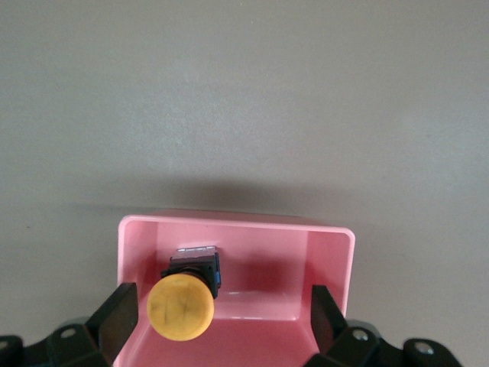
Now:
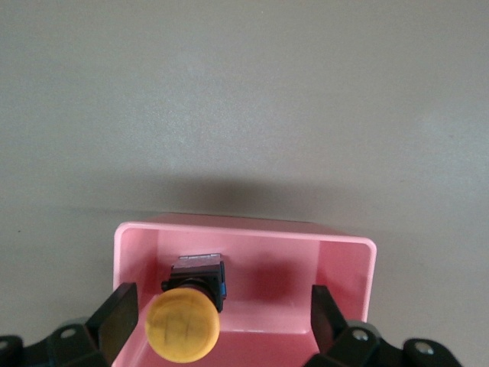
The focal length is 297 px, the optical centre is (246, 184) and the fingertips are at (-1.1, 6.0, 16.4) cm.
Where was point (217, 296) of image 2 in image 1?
[212, 284]
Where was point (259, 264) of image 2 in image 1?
[251, 255]
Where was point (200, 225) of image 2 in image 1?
[196, 217]
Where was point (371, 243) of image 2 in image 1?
[350, 233]
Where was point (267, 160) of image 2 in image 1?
[257, 159]
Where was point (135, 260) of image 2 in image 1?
[137, 252]
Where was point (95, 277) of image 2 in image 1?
[99, 269]
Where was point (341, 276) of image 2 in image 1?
[325, 264]
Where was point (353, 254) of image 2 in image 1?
[335, 243]
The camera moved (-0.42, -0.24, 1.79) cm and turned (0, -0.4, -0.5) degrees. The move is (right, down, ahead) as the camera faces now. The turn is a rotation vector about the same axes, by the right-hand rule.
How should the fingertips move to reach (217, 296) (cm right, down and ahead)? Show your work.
Same point in image 1: (212, 284)
Lens distortion: small, but there's too little parallax to triangulate reliably
Depth by eye ≈ 17.6 cm
Right of the camera = (x - centre x) · depth / focal length = (217 - 246) · 17.6 / 297 = -1.7 cm
Down from the camera = (y - centre y) · depth / focal length = (296 - 184) · 17.6 / 297 = 6.6 cm
From the fingertips = (right, down, depth) - fingertips = (-1.7, 6.6, 17.6) - (-1.1, 6.0, 16.4) = (-0.6, 0.6, 1.2) cm
Would closing now pinch that exact spot? maybe
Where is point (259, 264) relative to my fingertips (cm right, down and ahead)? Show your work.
Same point in image 1: (251, 255)
Lens distortion: small
Corrected for the turn = (251, 255) rotated by (0, 0.4, 0.5) degrees = (252, 255)
Parallax in y = 255 - 264 = -9 px, too small to triangulate
Depth by eye ≈ 23.2 cm
Right of the camera = (x - centre x) · depth / focal length = (259 - 246) · 23.2 / 297 = 1.0 cm
Down from the camera = (y - centre y) · depth / focal length = (264 - 184) · 23.2 / 297 = 6.2 cm
From the fingertips = (right, down, depth) - fingertips = (1.0, 6.2, 23.2) - (-1.1, 6.0, 16.4) = (2.1, 0.2, 6.8) cm
Would closing now pinch that exact spot? no
